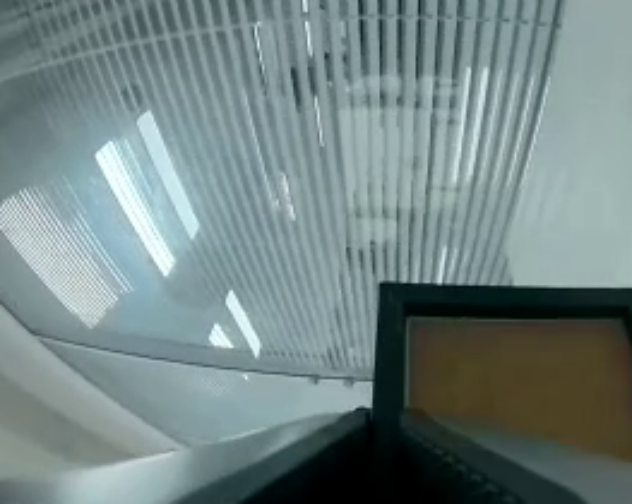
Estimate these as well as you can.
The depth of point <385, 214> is 61.2 centimeters.
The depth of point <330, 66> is 44.8 centimeters.
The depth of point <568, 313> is 10.4 centimeters.
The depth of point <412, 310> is 11.8 centimeters.
